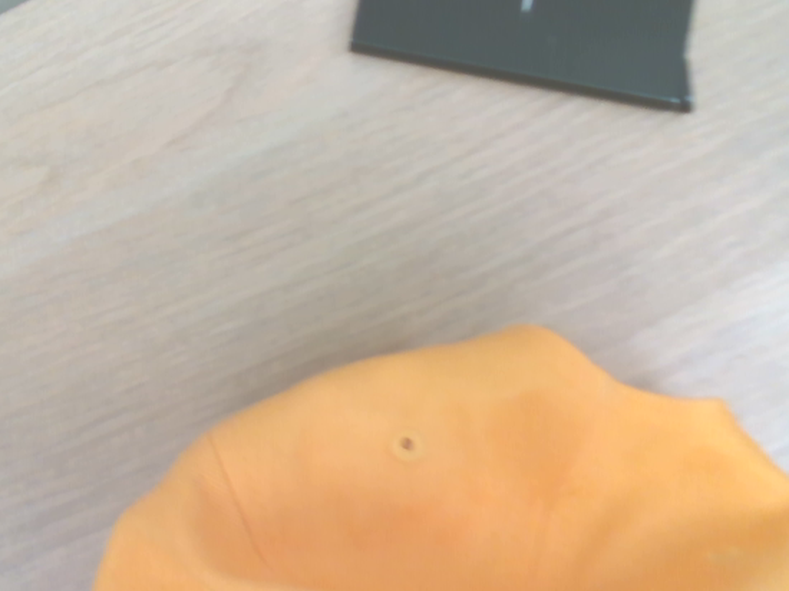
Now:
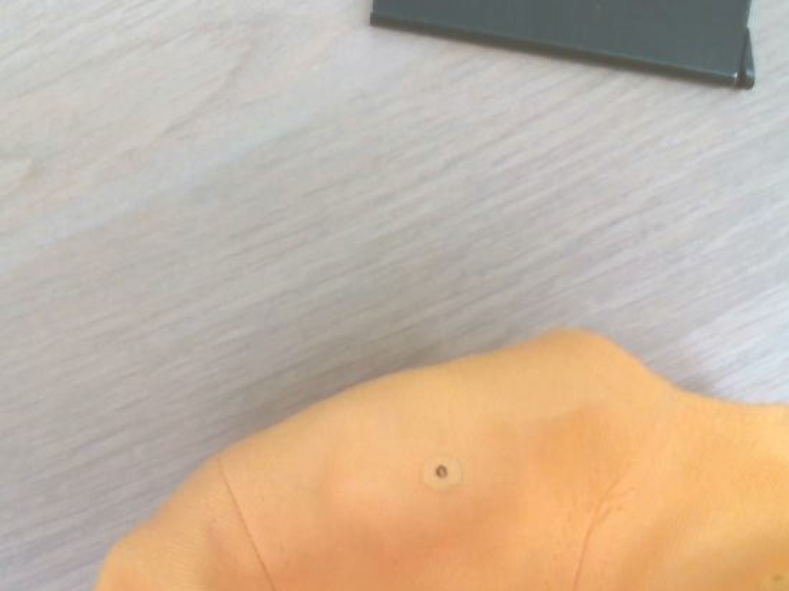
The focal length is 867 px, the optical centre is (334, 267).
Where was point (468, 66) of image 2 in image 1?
[440, 89]
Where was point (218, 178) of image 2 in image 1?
[215, 186]
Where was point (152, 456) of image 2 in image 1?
[151, 435]
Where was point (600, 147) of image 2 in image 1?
[557, 163]
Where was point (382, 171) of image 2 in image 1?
[361, 182]
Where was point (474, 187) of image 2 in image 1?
[443, 197]
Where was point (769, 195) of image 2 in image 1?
[710, 209]
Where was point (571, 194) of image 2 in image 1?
[531, 205]
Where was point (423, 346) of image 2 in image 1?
[396, 340]
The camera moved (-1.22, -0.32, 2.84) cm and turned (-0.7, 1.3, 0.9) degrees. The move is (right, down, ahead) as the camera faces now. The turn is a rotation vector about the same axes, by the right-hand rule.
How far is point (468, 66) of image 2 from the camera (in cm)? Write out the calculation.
Match in image 1: (440, 89)
Lens distortion: small
Corrected for the turn = (440, 89) rotated by (0.7, -1.3, -0.9) degrees = (417, 77)
Disparity in x = 417 - 468 = -51 px
Pixels from centre = 417 - 334 = 83 px
Depth = (focal length * move right - pixels from centre * move ahead) / disparity = (867 * (-1.22) - 83 * 2.84) / (-51) = (-1057.74 - 235.72) / (-51) = -1293.46 / (-51) = 25.4 cm
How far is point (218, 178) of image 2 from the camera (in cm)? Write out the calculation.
Match in image 1: (215, 186)
Lens distortion: small
Corrected for the turn = (215, 186) rotated by (0.7, -1.3, -0.9) degrees = (193, 177)
Disparity in x = 193 - 218 = -25 px
Pixels from centre = 193 - 334 = -141 px
Depth = (focal length * move right - pixels from centre * move ahead) / disparity = (867 * (-1.22) - (-141) * 2.84) / (-25) = (-1057.74 - (-400.44)) / (-25) = -657.3 / (-25) = 26.3 cm
